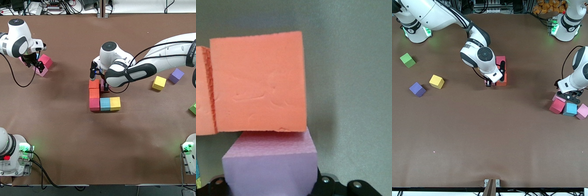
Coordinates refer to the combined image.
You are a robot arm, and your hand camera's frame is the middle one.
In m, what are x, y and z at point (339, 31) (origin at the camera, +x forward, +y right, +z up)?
(0.154, 0.041, 0.060)

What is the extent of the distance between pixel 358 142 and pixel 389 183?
0.160 feet

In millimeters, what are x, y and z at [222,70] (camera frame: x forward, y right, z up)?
(105, -45, 17)

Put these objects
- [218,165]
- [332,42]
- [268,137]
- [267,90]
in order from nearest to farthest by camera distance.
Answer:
[267,90]
[268,137]
[332,42]
[218,165]

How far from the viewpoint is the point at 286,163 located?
0.338 ft

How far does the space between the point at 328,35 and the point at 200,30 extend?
124 mm

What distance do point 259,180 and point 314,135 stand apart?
0.075m

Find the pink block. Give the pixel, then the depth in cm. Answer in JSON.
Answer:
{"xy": [270, 169], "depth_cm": 10.3}

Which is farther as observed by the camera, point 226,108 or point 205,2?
point 205,2

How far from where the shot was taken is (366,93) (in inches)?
6.21

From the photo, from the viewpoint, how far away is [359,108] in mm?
159

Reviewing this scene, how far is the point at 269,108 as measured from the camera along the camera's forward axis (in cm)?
10.5

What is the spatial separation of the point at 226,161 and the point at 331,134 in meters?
0.099

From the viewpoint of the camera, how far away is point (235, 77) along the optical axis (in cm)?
10.5

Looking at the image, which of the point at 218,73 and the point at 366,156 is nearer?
the point at 218,73

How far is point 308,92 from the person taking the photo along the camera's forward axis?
16.2cm

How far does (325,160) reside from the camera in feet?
0.544

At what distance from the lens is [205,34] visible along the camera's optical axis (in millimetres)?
165
